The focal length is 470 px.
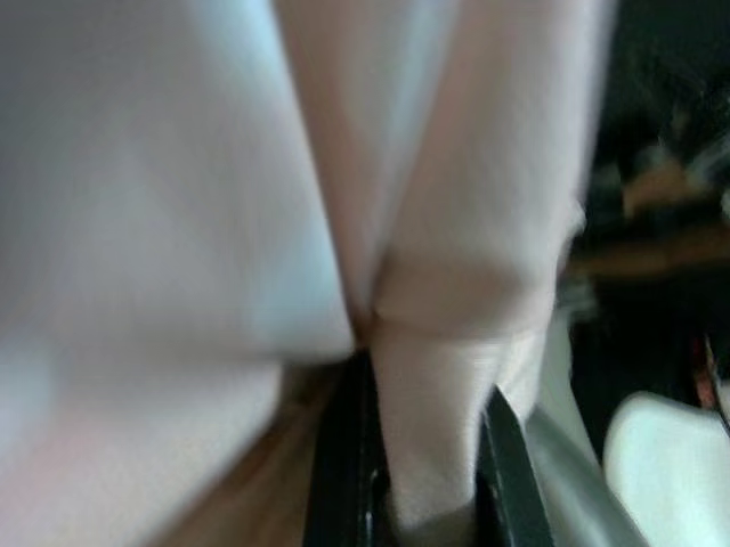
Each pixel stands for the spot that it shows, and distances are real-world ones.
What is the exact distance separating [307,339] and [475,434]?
2.9 cm

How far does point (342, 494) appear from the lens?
64 mm

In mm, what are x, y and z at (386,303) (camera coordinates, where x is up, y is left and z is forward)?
(-4, -3, 67)

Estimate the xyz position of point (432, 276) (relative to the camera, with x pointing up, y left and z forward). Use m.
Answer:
(0.000, -0.009, 0.064)

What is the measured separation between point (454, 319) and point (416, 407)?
1.4 centimetres

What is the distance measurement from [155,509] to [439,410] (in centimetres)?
5.1

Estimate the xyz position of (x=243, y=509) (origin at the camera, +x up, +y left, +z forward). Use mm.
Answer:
(-40, 21, 79)

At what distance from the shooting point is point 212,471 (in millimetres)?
79

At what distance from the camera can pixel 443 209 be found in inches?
2.37

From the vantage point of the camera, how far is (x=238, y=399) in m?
0.076

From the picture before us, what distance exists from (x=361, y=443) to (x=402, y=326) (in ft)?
0.059

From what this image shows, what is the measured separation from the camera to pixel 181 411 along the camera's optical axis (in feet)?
0.248

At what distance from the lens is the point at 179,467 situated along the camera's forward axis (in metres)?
0.078

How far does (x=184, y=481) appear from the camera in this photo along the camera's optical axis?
0.079 meters

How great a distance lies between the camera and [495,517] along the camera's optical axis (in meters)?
0.061

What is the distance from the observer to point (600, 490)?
0.101m
